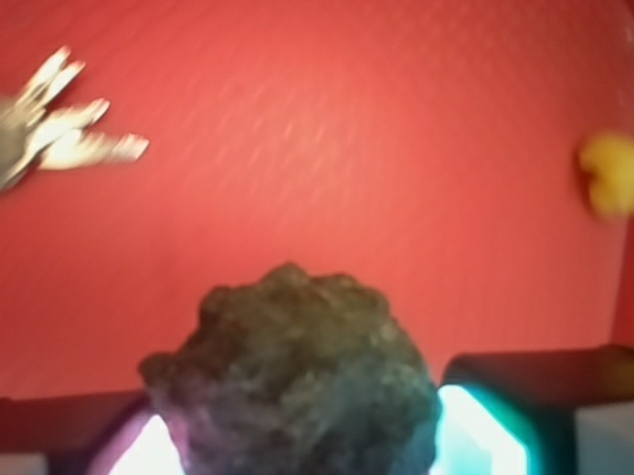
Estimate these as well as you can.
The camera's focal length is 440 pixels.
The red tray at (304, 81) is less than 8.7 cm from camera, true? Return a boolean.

False

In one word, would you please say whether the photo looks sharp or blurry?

Blurry

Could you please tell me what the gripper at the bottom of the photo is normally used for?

It is normally used for grasping and holding objects.

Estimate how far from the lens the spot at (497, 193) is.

Somewhere near 17.7 cm.

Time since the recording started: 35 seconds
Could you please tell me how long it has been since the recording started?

It has been 35 seconds since the recording started.

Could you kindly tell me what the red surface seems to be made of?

The red surface seems to be made of plastic.

